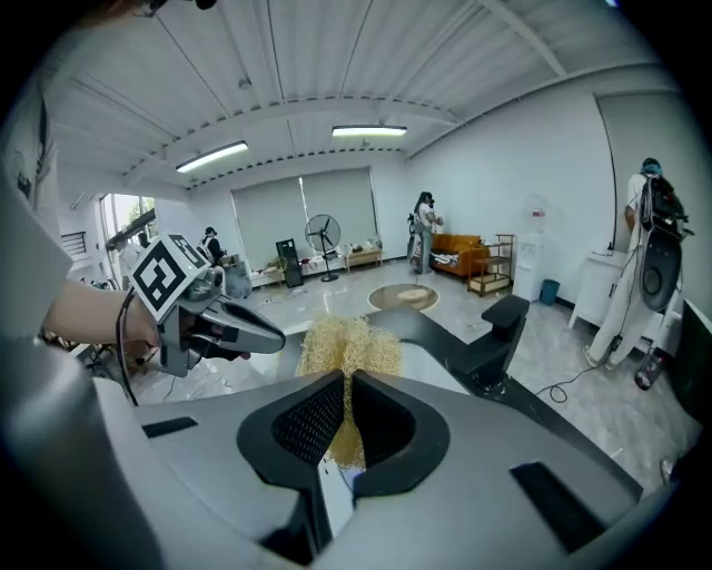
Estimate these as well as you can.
Could you estimate how far the point at column 253, row 219 is from the camera? Use cm. Just the number.
Answer:
340
Need depth of the point at column 258, row 243 from the camera. Use cm. Just the number.
Answer:
360
The point at column 313, row 236 — depth? Use cm. Just the number.
Answer:
334
